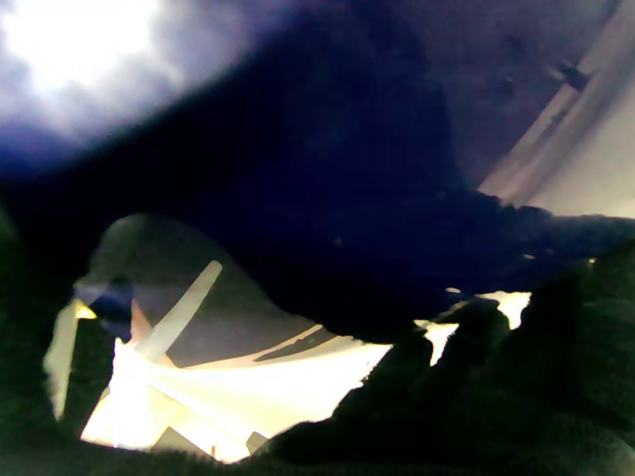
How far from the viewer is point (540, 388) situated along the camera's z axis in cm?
8.0

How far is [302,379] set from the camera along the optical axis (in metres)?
0.325

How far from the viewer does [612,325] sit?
0.080 m

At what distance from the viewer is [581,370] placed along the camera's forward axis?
77mm

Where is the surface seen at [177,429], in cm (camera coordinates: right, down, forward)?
(-24.4, 33.7, 65.2)

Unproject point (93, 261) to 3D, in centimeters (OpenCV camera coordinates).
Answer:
(-5.3, 0.6, 9.0)

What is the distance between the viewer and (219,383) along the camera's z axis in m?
0.467

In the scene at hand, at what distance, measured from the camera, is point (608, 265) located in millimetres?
89

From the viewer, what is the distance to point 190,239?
0.287ft

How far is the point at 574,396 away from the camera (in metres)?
0.075

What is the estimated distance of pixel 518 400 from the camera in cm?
7.9

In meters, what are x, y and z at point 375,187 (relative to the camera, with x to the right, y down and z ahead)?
(0.013, -0.011, 0.077)
